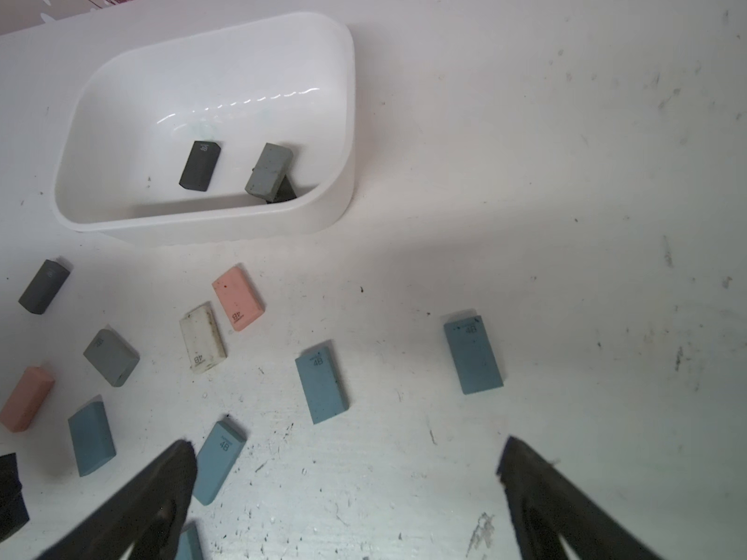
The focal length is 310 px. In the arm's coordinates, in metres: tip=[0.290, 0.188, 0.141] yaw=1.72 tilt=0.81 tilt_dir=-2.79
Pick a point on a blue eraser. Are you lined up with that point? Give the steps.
Blue eraser: at (467, 335)
Spot straight below the gripper: (385, 420)
Offset right in the picture ≈ 0.057 m
Offset up in the picture ≈ 0.051 m
Picture right, in the arm's axes = (cos(yaw), sin(yaw)) = (cos(1.72), sin(1.72)) = (-0.149, 0.989)
Picture up, in the arm's axes = (-sin(yaw), cos(yaw)) = (-0.989, -0.149)
Move = offset right × picture right + offset up × picture up = 0.057 × (-0.149, 0.989) + 0.051 × (-0.989, -0.149) = (-0.059, 0.049) m
New position = tip + move = (0.290, 0.188) + (-0.059, 0.049) = (0.231, 0.237) m
Distance to move = √((-0.059)² + 0.049²) = 0.077 m
Lined up (within 0.02 m)? 0.077 ≥ 0.02, so no
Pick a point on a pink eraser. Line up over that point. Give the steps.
Pink eraser: at (34, 386)
Spot straight below the gripper: (385, 420)
Offset right in the picture ≈ -0.298 m
Offset up in the picture ≈ 0.017 m
Picture right, in the arm's axes = (cos(yaw), sin(yaw)) = (cos(1.72), sin(1.72)) = (-0.149, 0.989)
Picture up, in the arm's axes = (-sin(yaw), cos(yaw)) = (-0.989, -0.149)
Move = offset right × picture right + offset up × picture up = -0.298 × (-0.149, 0.989) + 0.017 × (-0.989, -0.149) = (0.028, -0.297) m
New position = tip + move = (0.290, 0.188) + (0.028, -0.297) = (0.318, -0.109) m
Distance to move = √(0.028² + (-0.297)²) = 0.298 m
Lined up to begin with (within 0.02 m)? 0.298 ≥ 0.02, so no
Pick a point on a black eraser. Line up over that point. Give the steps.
Black eraser: at (46, 283)
Spot straight below the gripper: (385, 420)
Offset right in the picture ≈ -0.315 m
Offset up in the picture ≈ 0.104 m
Picture right, in the arm's axes = (cos(yaw), sin(yaw)) = (cos(1.72), sin(1.72)) = (-0.149, 0.989)
Picture up, in the arm's axes = (-sin(yaw), cos(yaw)) = (-0.989, -0.149)
Move = offset right × picture right + offset up × picture up = -0.315 × (-0.149, 0.989) + 0.104 × (-0.989, -0.149) = (-0.056, -0.327) m
New position = tip + move = (0.290, 0.188) + (-0.056, -0.327) = (0.234, -0.139) m
Distance to move = √((-0.056)² + (-0.327)²) = 0.332 m
Lined up to begin with (within 0.02 m)? 0.332 ≥ 0.02, so no
